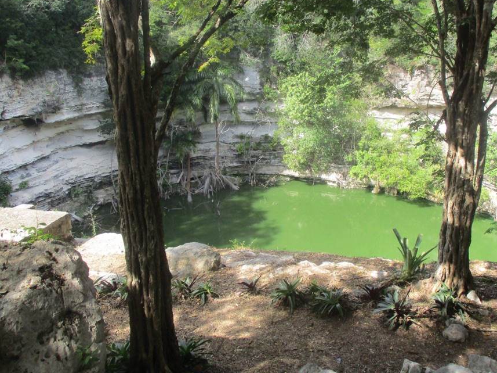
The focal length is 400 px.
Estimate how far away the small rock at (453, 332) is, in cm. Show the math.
Endpoints: (442, 332), (468, 333)
Physical span ≈ 21.1 cm
Span in the image = √((468 - 442)² + (333 - 332)²) = 26 px
Distance from the camera = focal length · physical span / span in the image = 400 · 21.1 / 26 = 324.6 cm
